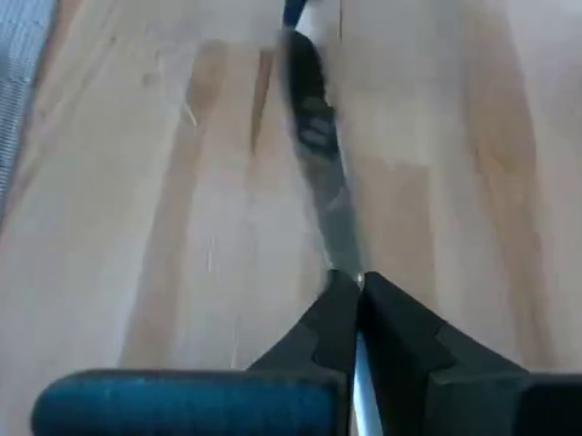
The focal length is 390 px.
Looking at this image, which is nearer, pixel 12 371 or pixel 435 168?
pixel 12 371

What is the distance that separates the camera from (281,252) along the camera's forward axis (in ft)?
0.380

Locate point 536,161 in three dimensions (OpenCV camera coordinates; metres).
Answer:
(0.093, -0.021, 0.141)

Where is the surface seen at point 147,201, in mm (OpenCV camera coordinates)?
(-42, -5, 118)

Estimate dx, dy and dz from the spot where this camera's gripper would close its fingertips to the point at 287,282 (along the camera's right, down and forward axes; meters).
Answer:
(-0.019, -0.002, 0.004)

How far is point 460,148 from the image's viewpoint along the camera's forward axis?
13.9cm

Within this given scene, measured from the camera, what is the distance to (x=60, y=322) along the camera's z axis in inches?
4.02

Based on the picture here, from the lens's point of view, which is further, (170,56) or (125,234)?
(170,56)

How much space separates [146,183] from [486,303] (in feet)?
0.359

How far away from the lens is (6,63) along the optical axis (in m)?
0.131

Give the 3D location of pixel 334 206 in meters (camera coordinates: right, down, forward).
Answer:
(0.014, -0.004, 0.124)

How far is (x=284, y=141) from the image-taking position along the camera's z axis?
0.431 ft

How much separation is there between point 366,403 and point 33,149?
0.119 meters

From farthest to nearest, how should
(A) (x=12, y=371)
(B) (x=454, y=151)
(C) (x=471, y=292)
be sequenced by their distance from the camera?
(B) (x=454, y=151) → (C) (x=471, y=292) → (A) (x=12, y=371)

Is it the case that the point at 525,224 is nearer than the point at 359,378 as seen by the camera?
No

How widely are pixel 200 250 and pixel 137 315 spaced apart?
0.077ft

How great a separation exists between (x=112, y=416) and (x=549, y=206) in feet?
0.484

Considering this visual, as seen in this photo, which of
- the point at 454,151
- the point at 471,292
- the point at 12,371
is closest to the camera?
the point at 12,371

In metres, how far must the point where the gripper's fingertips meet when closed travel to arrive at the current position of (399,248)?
0.022

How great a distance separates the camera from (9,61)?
0.432 feet

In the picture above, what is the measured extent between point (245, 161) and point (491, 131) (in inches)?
3.69

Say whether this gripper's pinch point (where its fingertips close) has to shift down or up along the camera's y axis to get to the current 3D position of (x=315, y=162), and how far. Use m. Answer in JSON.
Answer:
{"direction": "up", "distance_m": 0.038}

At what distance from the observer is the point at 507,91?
154 millimetres

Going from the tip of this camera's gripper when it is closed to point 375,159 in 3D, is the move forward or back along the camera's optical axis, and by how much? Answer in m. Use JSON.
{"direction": "forward", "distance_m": 0.025}

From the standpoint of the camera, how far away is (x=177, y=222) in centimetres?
11.6

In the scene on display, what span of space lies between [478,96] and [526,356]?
0.323 feet

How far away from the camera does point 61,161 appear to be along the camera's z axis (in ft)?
0.393
